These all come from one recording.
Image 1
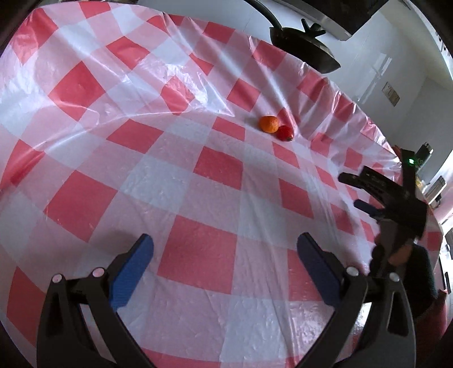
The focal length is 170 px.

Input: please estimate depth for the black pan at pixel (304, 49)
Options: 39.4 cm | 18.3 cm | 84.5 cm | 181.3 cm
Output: 39.4 cm
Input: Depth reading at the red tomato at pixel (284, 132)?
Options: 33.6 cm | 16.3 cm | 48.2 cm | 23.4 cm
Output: 33.6 cm
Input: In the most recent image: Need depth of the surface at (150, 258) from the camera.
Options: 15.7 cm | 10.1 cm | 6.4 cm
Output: 10.1 cm
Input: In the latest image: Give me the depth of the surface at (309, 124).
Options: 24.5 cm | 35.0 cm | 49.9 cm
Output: 35.0 cm
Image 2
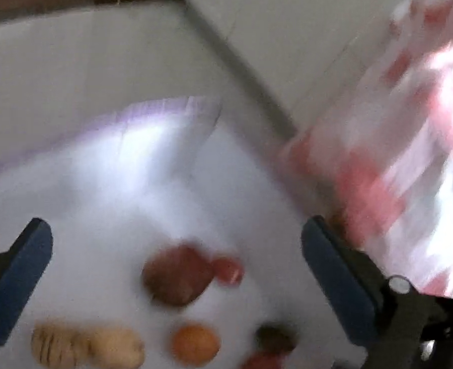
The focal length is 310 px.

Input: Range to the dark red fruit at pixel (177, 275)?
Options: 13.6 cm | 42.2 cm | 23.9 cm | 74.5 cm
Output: 23.9 cm
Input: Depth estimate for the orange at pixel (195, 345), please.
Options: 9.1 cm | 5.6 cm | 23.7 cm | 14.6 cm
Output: 23.7 cm
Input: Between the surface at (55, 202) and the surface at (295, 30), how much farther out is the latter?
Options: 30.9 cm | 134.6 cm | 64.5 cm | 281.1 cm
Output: 64.5 cm
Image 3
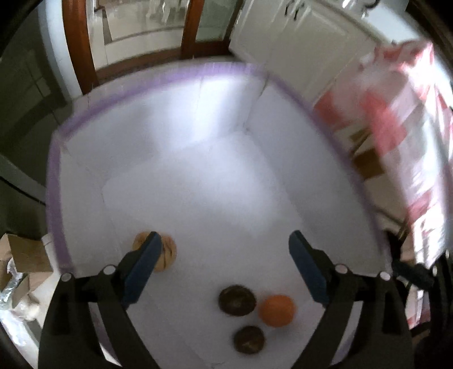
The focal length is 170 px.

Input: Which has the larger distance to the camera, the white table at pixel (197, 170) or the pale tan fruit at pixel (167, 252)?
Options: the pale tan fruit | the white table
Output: the white table
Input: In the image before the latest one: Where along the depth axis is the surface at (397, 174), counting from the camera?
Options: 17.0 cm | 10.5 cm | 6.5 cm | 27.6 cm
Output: 17.0 cm
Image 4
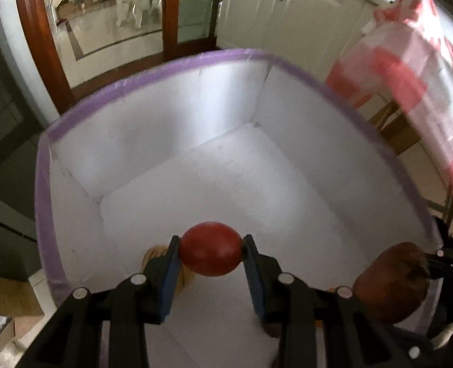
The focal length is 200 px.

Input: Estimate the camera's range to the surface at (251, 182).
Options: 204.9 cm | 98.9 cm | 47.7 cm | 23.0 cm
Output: 23.0 cm
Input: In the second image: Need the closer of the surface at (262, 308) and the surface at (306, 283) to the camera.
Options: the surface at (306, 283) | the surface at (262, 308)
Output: the surface at (306, 283)
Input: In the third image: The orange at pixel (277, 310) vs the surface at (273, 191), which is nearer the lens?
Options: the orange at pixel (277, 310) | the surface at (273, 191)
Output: the orange at pixel (277, 310)
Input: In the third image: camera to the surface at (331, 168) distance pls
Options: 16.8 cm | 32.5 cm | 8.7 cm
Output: 16.8 cm
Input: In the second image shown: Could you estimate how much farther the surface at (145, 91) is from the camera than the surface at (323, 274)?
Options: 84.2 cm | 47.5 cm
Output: 84.2 cm
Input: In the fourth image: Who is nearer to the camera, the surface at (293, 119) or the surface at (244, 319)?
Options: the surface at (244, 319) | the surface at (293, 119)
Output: the surface at (244, 319)
